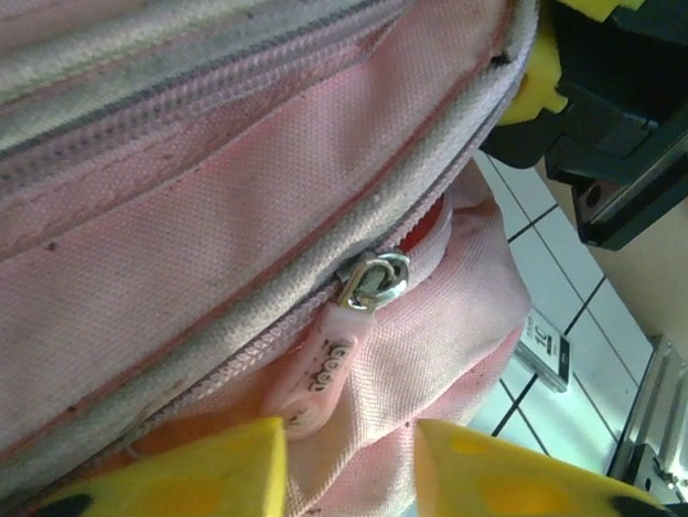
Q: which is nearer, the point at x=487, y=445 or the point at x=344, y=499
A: point at x=487, y=445
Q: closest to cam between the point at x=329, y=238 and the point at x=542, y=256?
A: point at x=329, y=238
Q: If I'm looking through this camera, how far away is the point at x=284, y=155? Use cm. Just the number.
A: 8.0
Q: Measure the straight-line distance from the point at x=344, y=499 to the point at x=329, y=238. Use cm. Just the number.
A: 5.6
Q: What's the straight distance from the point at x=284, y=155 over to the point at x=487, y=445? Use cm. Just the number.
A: 5.6
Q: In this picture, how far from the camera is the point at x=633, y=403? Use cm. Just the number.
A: 49.4
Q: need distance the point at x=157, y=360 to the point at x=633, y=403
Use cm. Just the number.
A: 53.9
